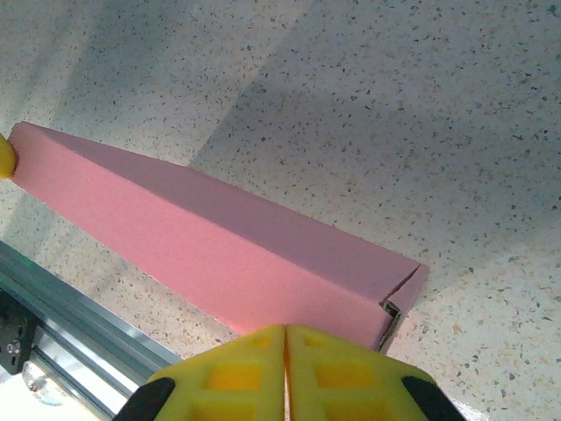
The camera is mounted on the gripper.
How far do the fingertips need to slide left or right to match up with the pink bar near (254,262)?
Left by 0.9 cm
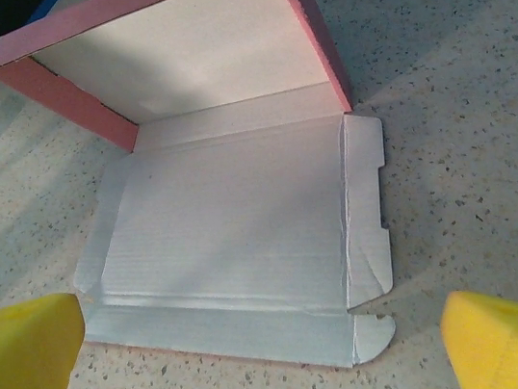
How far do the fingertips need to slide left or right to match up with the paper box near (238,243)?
Left by 1.4 cm
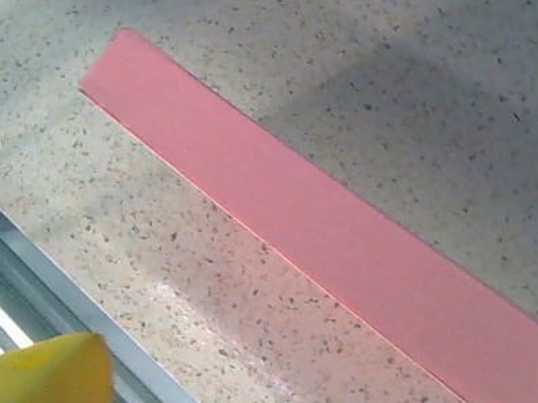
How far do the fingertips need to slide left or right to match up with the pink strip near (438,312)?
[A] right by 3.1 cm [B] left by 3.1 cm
A
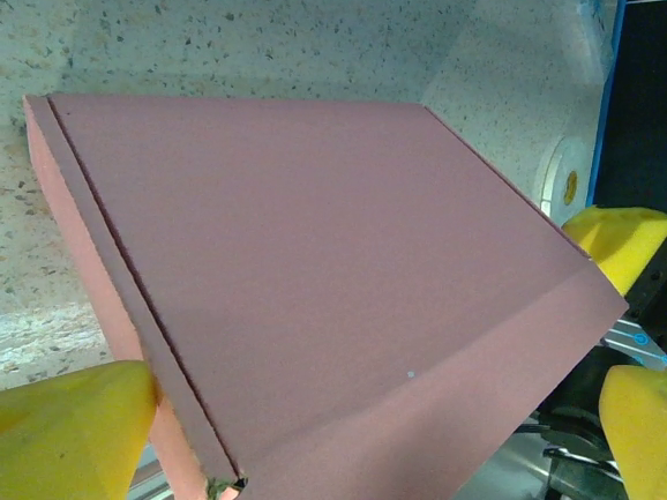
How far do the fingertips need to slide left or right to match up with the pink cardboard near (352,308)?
Left by 0.6 cm
